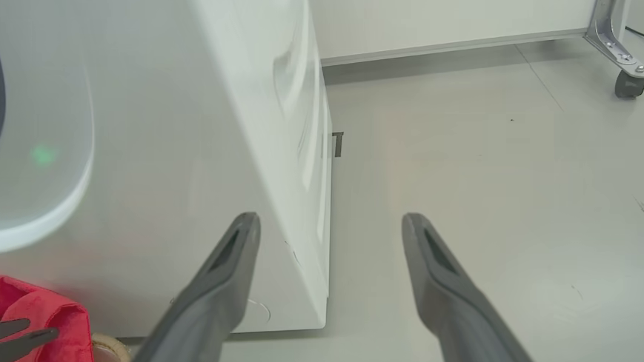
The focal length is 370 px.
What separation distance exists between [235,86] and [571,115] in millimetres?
736

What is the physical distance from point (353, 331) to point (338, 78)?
74.6cm

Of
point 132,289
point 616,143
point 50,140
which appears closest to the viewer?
point 50,140

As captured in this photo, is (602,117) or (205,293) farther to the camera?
(602,117)

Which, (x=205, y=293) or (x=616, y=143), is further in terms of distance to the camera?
(x=616, y=143)

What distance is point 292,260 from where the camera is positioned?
0.338 meters

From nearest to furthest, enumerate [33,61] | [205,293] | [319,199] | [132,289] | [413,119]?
[205,293]
[33,61]
[132,289]
[319,199]
[413,119]

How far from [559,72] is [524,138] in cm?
28.2

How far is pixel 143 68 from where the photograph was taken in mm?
214

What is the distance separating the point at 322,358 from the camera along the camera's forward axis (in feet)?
1.420

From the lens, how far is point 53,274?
354 millimetres

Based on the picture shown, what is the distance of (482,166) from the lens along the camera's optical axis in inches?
25.76

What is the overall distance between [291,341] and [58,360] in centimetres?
25.6

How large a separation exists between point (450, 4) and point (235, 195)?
2.408ft

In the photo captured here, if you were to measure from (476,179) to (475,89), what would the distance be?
0.317 m

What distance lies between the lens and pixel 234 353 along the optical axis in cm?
45.5

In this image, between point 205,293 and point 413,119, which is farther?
point 413,119

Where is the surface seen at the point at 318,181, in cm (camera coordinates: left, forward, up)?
(0.8, 52.2, -0.1)

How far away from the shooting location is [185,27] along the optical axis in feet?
0.658

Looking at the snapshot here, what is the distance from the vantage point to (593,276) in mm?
457

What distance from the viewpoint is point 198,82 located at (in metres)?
0.221

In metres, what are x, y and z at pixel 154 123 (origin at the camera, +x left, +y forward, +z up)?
(0.110, 0.238, 0.037)

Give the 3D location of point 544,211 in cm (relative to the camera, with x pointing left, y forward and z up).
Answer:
(-33.8, 55.5, -4.6)
